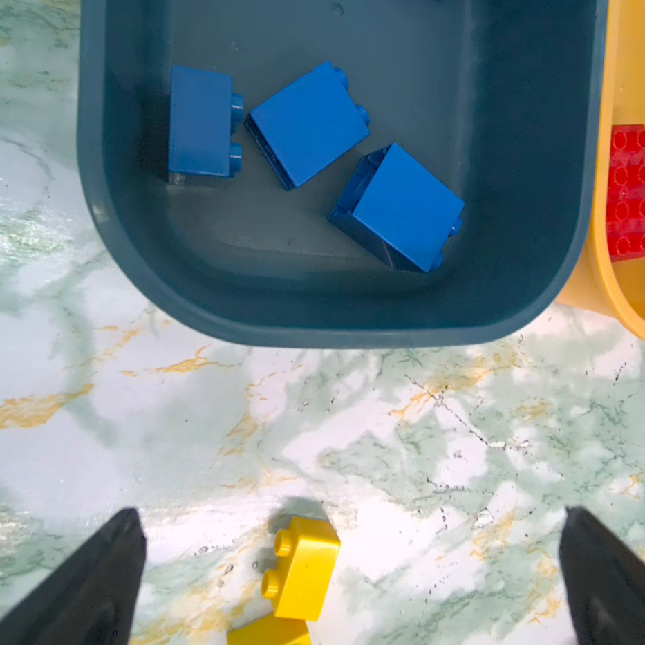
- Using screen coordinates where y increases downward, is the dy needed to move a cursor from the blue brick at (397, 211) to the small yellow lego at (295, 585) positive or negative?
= positive
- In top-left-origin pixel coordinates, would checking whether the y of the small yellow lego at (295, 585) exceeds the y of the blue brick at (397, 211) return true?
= yes
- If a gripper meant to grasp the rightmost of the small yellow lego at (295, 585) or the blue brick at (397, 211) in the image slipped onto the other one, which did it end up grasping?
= the small yellow lego
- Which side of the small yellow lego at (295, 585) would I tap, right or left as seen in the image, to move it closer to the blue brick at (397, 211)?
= left
